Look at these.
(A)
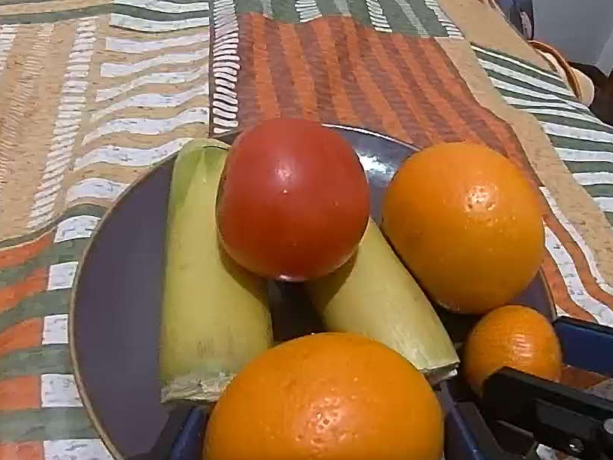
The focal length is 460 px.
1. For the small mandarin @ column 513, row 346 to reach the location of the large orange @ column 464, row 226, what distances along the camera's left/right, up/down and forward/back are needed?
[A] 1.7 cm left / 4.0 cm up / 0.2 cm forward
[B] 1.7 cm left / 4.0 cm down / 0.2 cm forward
A
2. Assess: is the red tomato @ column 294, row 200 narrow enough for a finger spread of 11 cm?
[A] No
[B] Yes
B
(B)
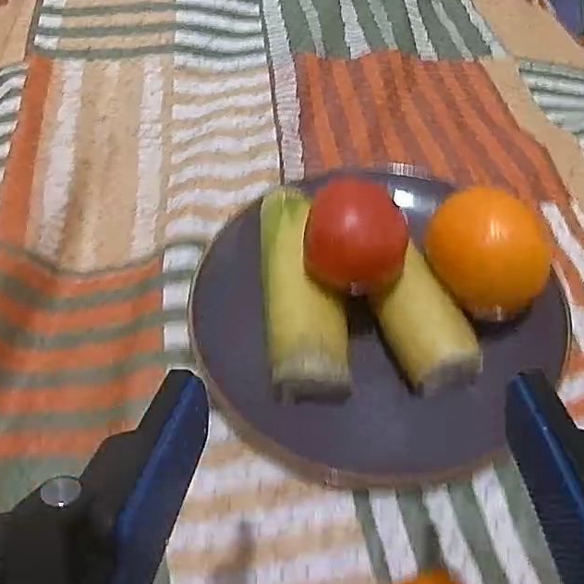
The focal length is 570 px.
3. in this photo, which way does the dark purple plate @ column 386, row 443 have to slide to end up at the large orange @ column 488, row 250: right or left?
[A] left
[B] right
B
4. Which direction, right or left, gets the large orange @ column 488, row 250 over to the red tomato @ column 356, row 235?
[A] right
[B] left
B
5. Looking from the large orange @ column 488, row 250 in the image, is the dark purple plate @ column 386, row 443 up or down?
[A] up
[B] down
B
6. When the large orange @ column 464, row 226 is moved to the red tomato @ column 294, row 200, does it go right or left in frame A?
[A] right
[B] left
B
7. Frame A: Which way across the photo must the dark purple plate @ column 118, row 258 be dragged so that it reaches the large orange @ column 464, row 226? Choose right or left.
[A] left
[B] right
B
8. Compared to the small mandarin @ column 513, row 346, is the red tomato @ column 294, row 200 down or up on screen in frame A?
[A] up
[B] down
A
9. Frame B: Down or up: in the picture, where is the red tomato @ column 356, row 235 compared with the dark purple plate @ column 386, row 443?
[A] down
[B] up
B
